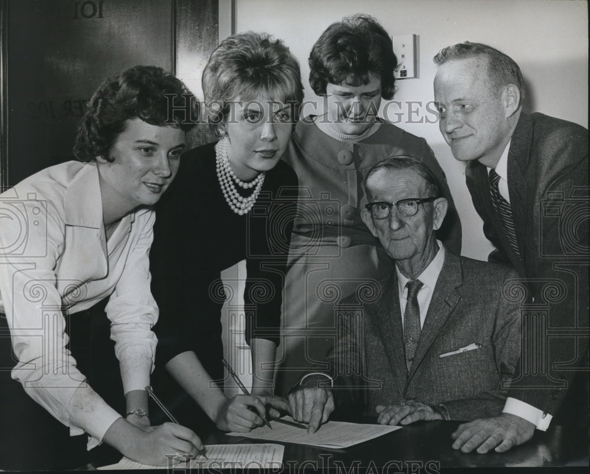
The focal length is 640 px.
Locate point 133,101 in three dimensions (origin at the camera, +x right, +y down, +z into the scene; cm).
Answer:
(-58, -49, 232)

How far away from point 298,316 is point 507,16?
1.39 meters

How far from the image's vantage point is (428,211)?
236cm

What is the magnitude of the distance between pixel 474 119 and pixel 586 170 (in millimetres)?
489

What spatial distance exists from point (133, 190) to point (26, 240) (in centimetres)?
42

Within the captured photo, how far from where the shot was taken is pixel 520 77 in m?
2.43

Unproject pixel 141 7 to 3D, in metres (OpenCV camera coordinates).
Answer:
(-0.59, -0.87, 2.46)

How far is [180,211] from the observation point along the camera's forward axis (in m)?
2.39

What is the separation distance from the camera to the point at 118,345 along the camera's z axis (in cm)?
233

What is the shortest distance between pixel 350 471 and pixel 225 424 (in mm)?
468

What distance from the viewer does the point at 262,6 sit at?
7.97ft

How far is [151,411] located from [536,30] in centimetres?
202

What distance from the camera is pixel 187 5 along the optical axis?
8.04 ft

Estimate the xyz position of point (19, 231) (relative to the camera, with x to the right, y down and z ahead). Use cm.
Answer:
(-99, -2, 232)

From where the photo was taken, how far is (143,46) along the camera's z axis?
242 cm

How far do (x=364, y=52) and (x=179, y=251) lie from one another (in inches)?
40.0

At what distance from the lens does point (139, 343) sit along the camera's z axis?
7.64 feet

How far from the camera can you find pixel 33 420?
2.36 m
